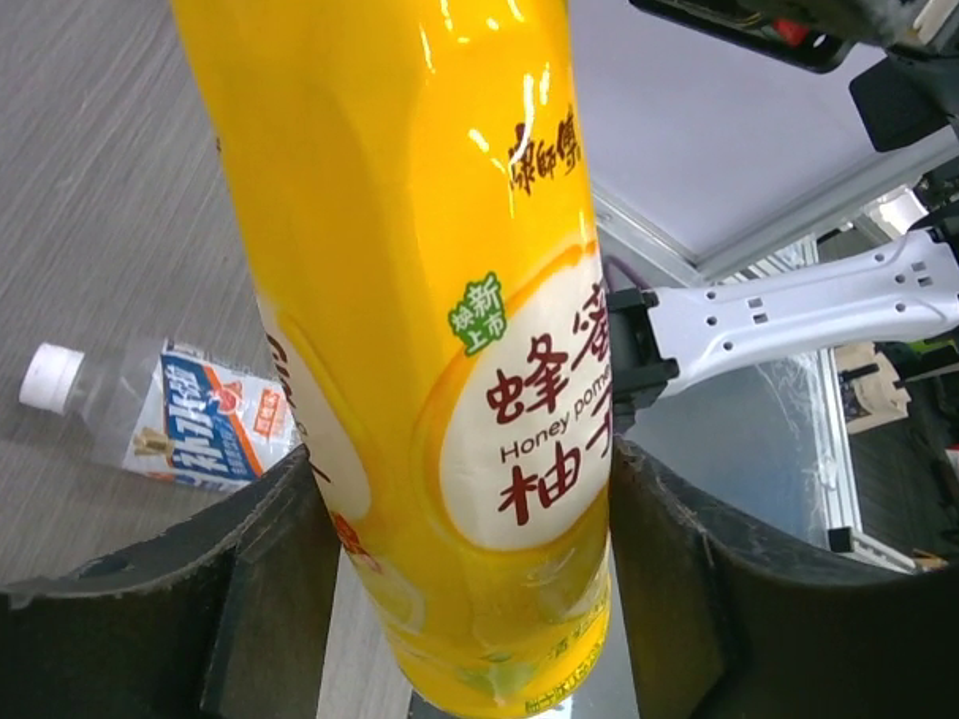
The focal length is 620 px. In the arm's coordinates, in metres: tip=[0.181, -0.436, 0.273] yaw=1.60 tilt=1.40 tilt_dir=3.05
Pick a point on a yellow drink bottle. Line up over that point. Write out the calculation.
Yellow drink bottle: pixel (399, 132)
Spot straight below the gripper: (220, 588)
Gap right in the picture ≈ -0.058 m (measured in the arm's xy plane; from this camera angle, the point appears right of the landing spot)
Gap up in the picture ≈ 0.001 m
Picture right, in the arm's axes = (cos(yaw), sin(yaw)) = (cos(1.60), sin(1.60)) = (-0.029, 1.000)
Picture up, in the arm's axes = (-sin(yaw), cos(yaw)) = (-1.000, -0.029)
Move = gap right × picture right + gap up × picture up = -0.058 × (-0.029, 1.000) + 0.001 × (-1.000, -0.029) = (0.001, -0.058) m
Target = tip + move = (0.181, -0.436) + (0.001, -0.058) = (0.182, -0.494) m
Distance to move = √(0.001² + (-0.058)²) = 0.058 m
Lined up already (within 0.02 m)? 0.058 ≥ 0.02, so no
